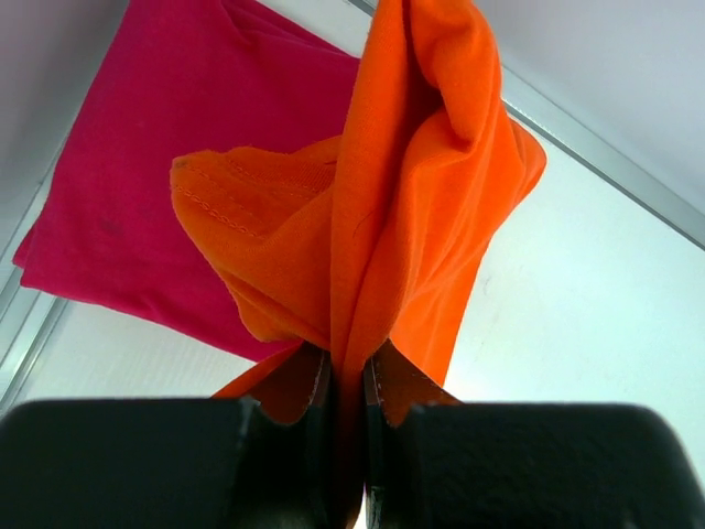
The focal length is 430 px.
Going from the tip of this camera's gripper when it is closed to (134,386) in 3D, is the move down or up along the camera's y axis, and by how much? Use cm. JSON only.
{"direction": "down", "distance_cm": 5.4}

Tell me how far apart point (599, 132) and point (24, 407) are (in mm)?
366

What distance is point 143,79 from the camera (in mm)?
207

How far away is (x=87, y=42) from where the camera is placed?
0.242 m

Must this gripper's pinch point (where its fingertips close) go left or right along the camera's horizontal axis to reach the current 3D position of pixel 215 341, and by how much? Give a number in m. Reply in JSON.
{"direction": "left", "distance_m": 0.067}

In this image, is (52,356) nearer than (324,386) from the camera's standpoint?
No

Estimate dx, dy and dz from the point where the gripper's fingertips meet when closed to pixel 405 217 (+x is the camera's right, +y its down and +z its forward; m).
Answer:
(0.015, -0.029, -0.059)

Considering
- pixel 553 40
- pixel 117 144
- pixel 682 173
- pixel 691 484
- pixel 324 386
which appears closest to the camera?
pixel 691 484

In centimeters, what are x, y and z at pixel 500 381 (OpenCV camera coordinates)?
(11.9, 8.1, 32.3)

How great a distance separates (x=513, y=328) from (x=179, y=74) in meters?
0.270

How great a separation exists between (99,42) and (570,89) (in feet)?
0.989

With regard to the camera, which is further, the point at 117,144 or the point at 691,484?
the point at 117,144

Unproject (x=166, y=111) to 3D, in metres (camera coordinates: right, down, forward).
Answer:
(-0.086, -0.080, 0.212)

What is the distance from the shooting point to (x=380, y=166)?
3.49 inches

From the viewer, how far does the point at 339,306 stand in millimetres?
95

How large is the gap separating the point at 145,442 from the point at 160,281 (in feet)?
0.673

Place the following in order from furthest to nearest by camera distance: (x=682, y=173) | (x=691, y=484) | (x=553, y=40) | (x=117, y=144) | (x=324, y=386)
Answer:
(x=682, y=173), (x=553, y=40), (x=117, y=144), (x=324, y=386), (x=691, y=484)

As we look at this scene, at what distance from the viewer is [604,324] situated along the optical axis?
1.081 feet

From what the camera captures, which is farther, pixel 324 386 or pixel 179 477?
pixel 324 386

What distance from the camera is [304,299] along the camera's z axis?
10.3 centimetres

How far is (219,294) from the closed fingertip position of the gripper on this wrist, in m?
0.104

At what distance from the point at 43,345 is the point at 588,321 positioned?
1.244ft

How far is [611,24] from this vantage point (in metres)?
0.234

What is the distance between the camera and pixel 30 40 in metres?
0.230

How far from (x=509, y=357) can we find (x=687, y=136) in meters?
0.192

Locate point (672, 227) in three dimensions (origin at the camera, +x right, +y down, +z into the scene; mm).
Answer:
(257, -36, 328)

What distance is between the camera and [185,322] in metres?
0.230
